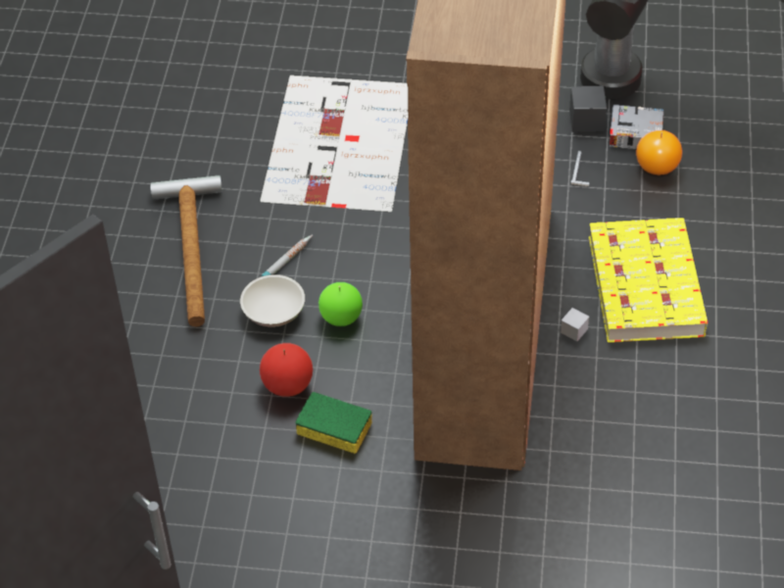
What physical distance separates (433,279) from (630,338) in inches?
20.78

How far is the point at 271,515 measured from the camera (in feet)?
7.865

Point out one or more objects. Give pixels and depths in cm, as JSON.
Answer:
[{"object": "sponge", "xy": [333, 421], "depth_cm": 246.5}, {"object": "marker", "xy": [287, 257], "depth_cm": 269.5}]

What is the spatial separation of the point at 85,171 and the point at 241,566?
2.649ft

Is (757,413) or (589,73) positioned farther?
(589,73)

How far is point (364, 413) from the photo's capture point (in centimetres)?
247.4

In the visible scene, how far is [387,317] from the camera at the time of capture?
103.38 inches

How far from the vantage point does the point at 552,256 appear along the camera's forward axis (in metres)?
2.699

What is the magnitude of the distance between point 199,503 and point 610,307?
0.669 m

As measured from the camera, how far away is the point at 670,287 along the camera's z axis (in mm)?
2611

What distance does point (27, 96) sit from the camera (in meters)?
2.961

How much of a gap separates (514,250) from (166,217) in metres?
0.842

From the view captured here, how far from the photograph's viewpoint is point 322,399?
2491mm

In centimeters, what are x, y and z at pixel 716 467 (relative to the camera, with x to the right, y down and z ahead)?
(45.1, 24.1, 243.4)

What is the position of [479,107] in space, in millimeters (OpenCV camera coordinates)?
(97, -206, 1932)

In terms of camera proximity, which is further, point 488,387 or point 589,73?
point 589,73

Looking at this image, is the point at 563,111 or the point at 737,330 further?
the point at 563,111

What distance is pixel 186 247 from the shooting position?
269.4cm
